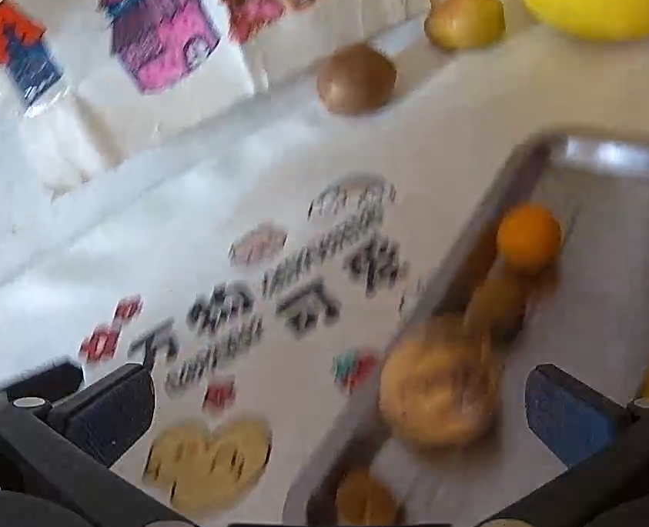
how far away is the spot at pixel (179, 121) from the camera in this shot
1: 12.1 centimeters 2: 28.2 centimeters 3: 43.2 centimeters 4: 18.5 centimeters
=> 3
Compute the depth of the spot at pixel (130, 424) in camera coordinates.
1: 11.3 centimeters 2: 5.5 centimeters
=> 1
What depth would a depth sensor at the camera report for the spot at pixel (567, 87)?
1: 39.5 centimeters 2: 19.7 centimeters
=> 1
How far away from the viewer does the spot at pixel (57, 481) sit?
1: 10.0 centimeters 2: 23.2 centimeters 3: 15.2 centimeters 4: 6.6 centimeters
=> 4
Need the farther of the spot at pixel (360, 448) and the spot at pixel (106, 190) from the camera.
1: the spot at pixel (106, 190) 2: the spot at pixel (360, 448)
=> 1
Range to the spot at pixel (246, 358)?
1: 31.8 centimeters 2: 8.5 centimeters 3: 16.5 centimeters
=> 1
